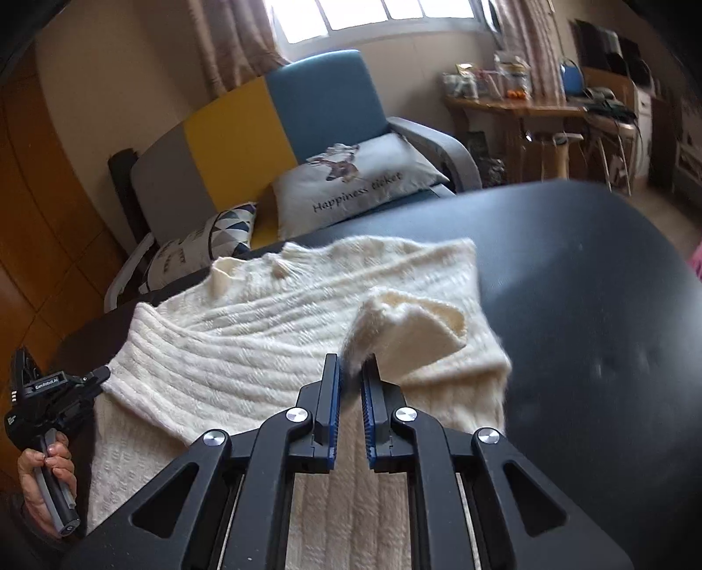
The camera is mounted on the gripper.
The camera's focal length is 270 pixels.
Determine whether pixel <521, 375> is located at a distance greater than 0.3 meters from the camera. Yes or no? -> no
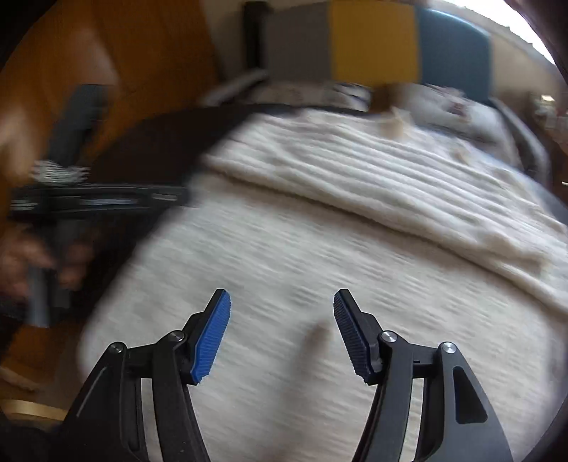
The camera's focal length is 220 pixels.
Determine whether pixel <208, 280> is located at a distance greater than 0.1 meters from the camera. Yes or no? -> yes
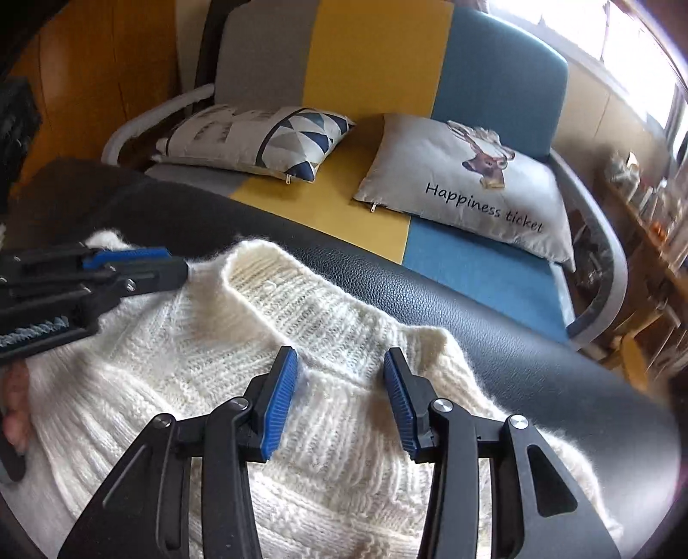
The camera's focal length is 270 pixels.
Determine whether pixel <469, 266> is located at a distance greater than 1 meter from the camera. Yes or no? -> no
